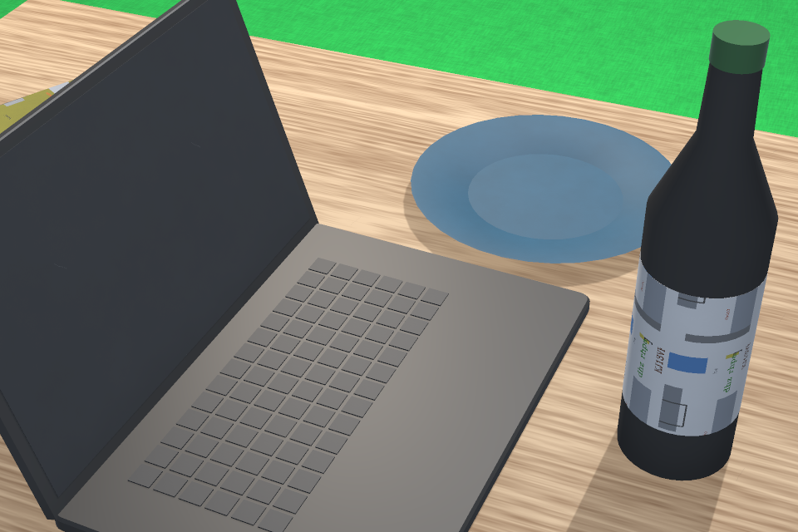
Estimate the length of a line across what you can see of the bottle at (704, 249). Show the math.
Real span ≈ 7.4 cm
Edges: (642, 237), (769, 262)
Apparent span = √((769 − 642)² + (262 − 237)²) = 129 px
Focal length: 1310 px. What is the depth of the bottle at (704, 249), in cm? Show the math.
Distance = focal length × real span ÷ apparent span = 1310 × 7.4 ÷ 129 = 75.1 cm
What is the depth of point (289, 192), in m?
1.035
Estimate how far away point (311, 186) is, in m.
1.134
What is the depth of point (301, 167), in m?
1.159
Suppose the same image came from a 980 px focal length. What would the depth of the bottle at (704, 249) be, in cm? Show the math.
Distance = focal length × real span ÷ apparent span = 980 × 7.4 ÷ 129 = 56.2 cm
